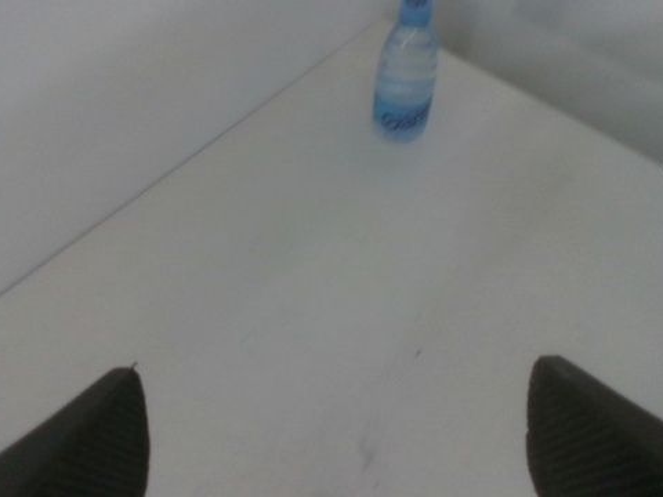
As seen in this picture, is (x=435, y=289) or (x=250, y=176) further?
(x=250, y=176)

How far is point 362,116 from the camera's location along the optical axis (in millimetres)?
758

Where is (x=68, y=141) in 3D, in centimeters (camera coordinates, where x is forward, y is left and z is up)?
(57.5, 24.2, 9.9)

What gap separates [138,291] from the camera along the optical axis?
620 mm

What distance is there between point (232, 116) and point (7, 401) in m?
0.385

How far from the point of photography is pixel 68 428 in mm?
90

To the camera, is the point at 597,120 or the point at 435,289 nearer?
the point at 435,289

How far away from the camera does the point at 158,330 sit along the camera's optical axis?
1.954ft

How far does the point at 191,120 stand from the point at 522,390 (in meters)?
0.438

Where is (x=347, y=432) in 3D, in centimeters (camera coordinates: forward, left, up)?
(53.7, -1.4, -15.9)

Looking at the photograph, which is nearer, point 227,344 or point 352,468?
point 352,468

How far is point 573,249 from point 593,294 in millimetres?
54

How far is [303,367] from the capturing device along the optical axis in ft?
1.876

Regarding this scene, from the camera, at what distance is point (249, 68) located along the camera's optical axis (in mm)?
711

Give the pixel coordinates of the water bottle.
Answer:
(406, 72)

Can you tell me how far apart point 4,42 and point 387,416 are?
0.431m

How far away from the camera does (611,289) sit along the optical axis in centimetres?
61.7

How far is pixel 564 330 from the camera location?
59.1cm
